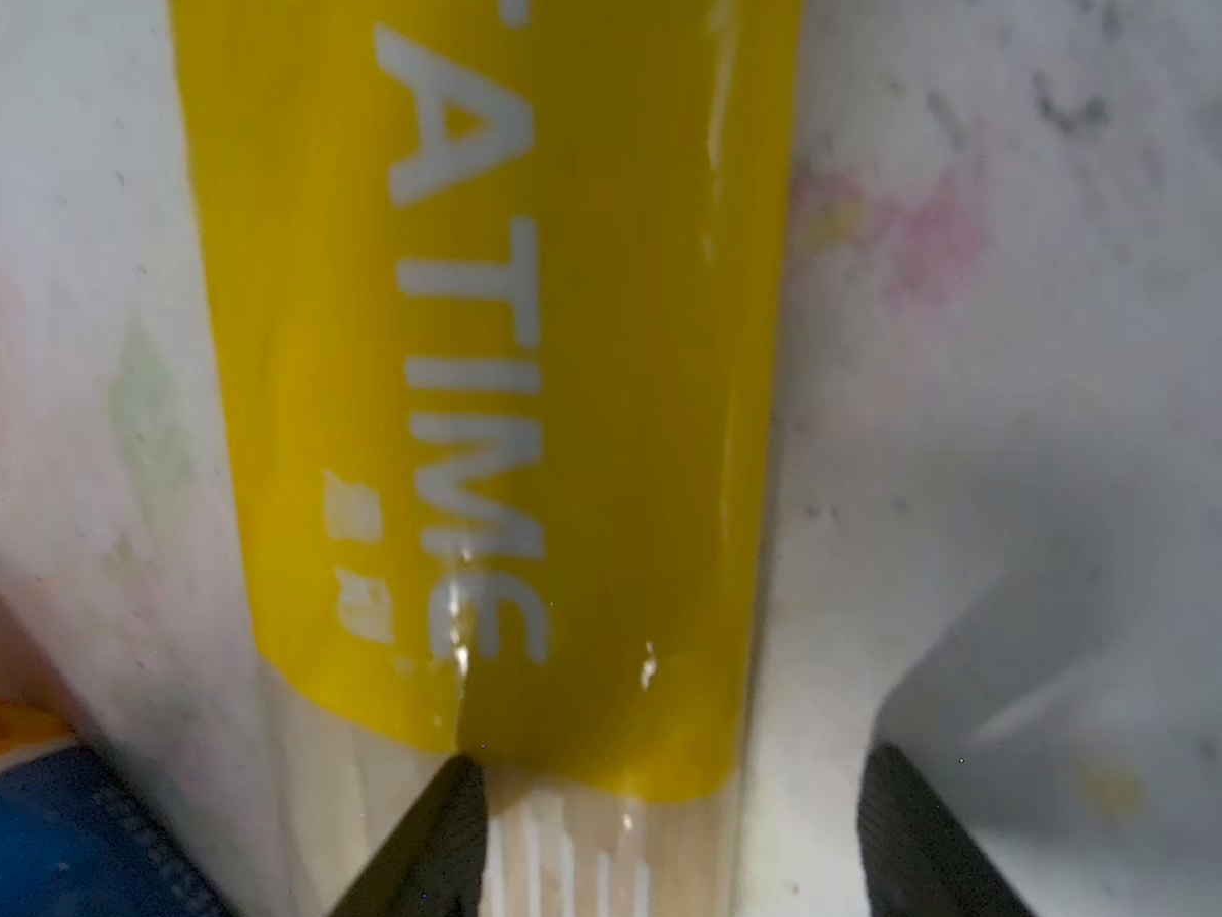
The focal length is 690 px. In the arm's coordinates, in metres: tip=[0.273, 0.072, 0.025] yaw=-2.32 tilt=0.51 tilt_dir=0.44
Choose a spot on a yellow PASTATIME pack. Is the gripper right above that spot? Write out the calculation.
Yellow PASTATIME pack: at (465, 576)
Going straight down, the gripper lands at: (668, 764)
Offset right in the image ≈ -0.020 m
Offset up in the image ≈ 0.030 m
Image right, in the arm's axes = (cos(yaw), sin(yaw)) = (cos(-2.32), sin(-2.32)) = (-0.681, -0.732)
Image up, in the arm's axes = (-sin(yaw), cos(yaw)) = (0.732, -0.681)
Move = offset right * image right + offset up * image up = -0.020 * (-0.681, -0.732) + 0.030 * (0.732, -0.681) = (0.036, -0.006) m
Target = tip + move = (0.273, 0.072) + (0.036, -0.006) = (0.309, 0.066) m
Length of the move = sqrt(0.036^2 + (-0.006)^2) = 0.036 m
Lined up (within 0.02 m)? 0.036 >= 0.02, so no
